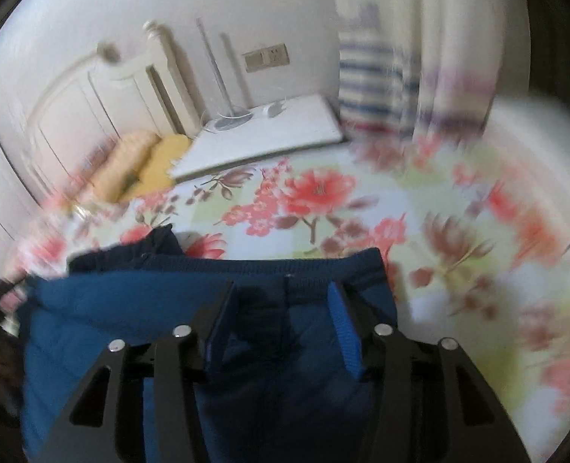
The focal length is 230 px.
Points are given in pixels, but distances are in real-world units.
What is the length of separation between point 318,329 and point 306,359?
2.0cm

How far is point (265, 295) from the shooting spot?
0.458 ft

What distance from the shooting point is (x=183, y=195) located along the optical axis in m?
0.293

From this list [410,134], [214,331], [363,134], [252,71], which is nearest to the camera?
[214,331]

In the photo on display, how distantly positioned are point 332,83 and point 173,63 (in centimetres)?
65.1

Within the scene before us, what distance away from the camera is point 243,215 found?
238mm

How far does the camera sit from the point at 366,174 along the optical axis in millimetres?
237

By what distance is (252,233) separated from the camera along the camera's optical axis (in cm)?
22.0

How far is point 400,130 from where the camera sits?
46.7 centimetres

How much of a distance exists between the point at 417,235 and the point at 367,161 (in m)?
0.116

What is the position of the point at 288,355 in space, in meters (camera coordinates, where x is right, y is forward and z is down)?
(0.002, 0.119, 0.071)

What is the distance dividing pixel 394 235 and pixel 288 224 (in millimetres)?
97

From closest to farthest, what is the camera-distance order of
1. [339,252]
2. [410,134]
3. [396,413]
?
1. [396,413]
2. [339,252]
3. [410,134]

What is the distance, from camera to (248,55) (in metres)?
0.700

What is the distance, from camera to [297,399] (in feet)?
0.325

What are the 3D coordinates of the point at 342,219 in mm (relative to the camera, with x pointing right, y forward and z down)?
(52, 206, -11)

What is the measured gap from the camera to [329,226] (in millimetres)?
204

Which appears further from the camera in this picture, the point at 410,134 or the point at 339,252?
the point at 410,134

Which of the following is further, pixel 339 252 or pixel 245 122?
pixel 245 122

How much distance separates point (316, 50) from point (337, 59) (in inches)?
3.54

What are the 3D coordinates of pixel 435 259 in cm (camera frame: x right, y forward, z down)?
(12.2, 15.8, 2.3)

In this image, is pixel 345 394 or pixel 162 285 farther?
pixel 162 285

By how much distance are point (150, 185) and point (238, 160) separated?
13.90 inches
